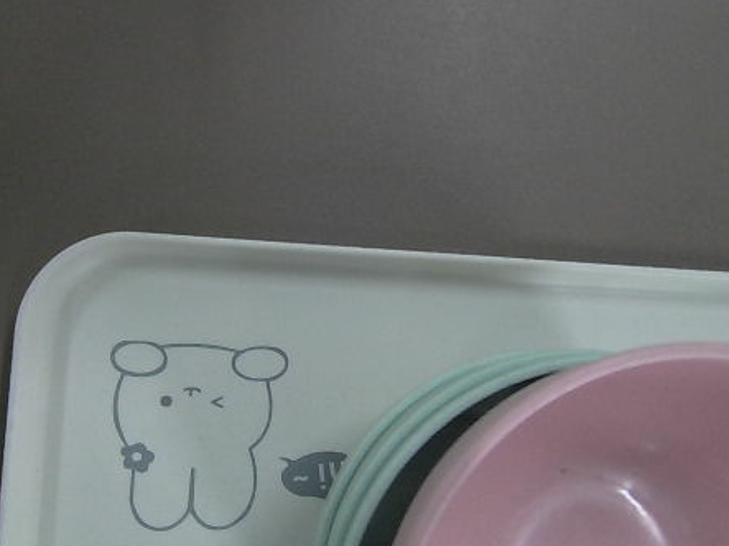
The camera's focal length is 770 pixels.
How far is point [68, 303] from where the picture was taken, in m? It's roughly 0.249 metres from the lens.
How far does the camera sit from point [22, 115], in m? 0.255 metres from the camera.
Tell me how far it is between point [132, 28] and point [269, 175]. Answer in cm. I'd say 7.0 centimetres.
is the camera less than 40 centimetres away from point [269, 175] Yes.
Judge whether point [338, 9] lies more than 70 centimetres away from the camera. No.
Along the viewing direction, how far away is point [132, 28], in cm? Depth: 26.5 centimetres.
